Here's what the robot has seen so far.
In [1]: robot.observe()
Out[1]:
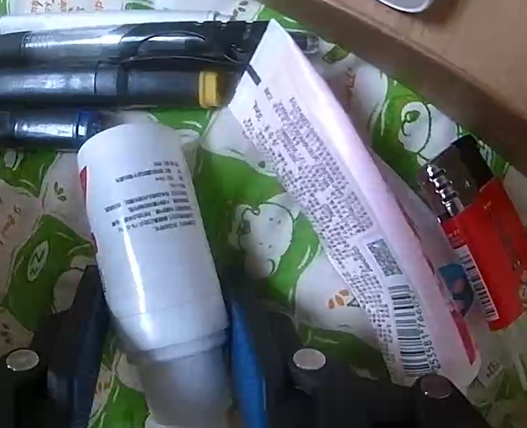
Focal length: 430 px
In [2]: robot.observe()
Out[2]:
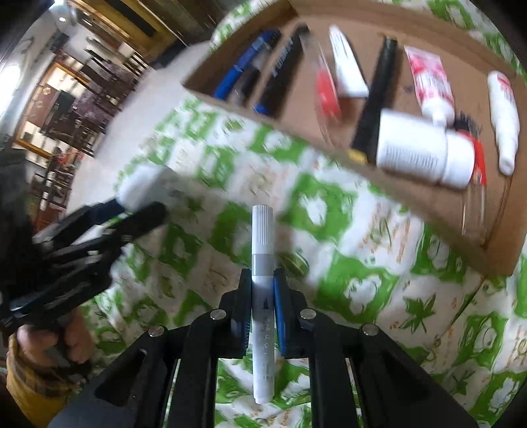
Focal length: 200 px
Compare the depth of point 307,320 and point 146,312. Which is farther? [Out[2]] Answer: Checking point 307,320 against point 146,312, the farther from the camera turns out to be point 146,312.
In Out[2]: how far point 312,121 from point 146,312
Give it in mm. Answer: Point 312,121 and point 146,312 sit about 219 millimetres from each other.
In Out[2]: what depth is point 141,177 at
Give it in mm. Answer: Relative to the camera, point 141,177 sits at a depth of 135 millimetres.
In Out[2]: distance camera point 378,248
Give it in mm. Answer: From the lens, point 378,248 is about 102 millimetres away.
